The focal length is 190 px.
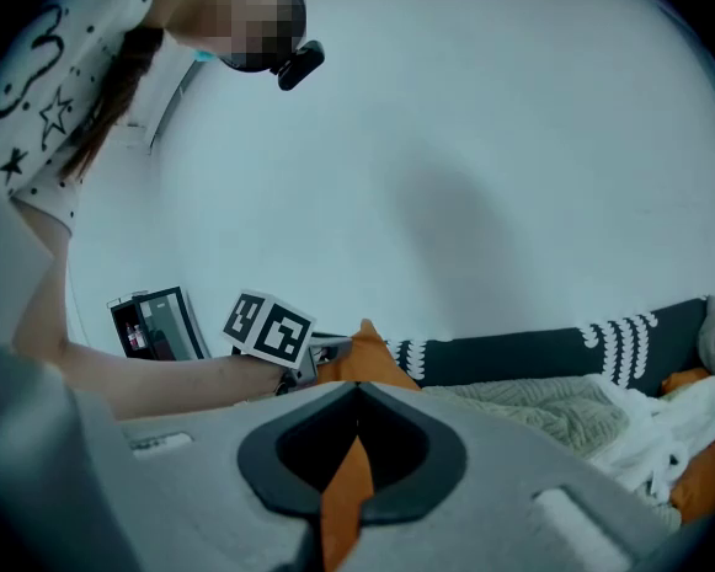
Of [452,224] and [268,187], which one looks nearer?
[452,224]

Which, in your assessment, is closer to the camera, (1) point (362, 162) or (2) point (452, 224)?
(2) point (452, 224)

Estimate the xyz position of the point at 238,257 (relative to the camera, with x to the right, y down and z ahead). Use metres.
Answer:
(-0.547, -0.131, 0.763)

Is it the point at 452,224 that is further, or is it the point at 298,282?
the point at 298,282

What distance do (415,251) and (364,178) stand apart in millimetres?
241

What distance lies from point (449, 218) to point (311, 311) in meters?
0.517

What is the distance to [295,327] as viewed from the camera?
202mm

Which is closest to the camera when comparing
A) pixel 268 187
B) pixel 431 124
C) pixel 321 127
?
pixel 431 124

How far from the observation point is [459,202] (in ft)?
1.278

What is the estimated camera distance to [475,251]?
1.313 ft

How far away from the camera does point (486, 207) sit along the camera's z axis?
36.6cm

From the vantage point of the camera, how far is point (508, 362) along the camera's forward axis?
1.168ft

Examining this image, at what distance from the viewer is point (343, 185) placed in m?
0.494

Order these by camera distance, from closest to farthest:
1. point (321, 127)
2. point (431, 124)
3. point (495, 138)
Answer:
point (495, 138) → point (431, 124) → point (321, 127)

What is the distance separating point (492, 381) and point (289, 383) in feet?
1.500

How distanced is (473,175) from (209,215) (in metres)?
1.161

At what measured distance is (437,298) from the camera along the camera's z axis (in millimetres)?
462

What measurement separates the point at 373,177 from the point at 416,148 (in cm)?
13.5

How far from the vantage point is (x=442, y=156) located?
378mm

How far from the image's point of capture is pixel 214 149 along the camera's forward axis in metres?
0.702

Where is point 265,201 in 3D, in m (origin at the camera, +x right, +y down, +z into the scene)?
(-0.347, -0.321, 0.625)

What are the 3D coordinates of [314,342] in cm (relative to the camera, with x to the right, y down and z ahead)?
(-5.9, 7.7, 24.4)

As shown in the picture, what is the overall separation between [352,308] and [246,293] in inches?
15.33
